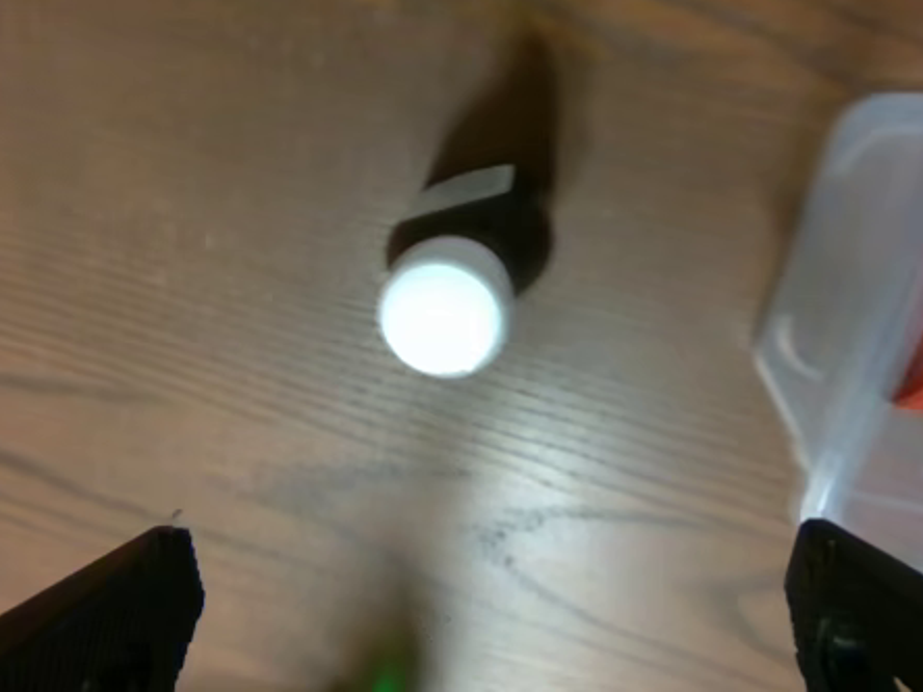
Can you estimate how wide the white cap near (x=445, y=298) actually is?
approx. 30 millimeters
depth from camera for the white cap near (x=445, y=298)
approx. 154 millimeters
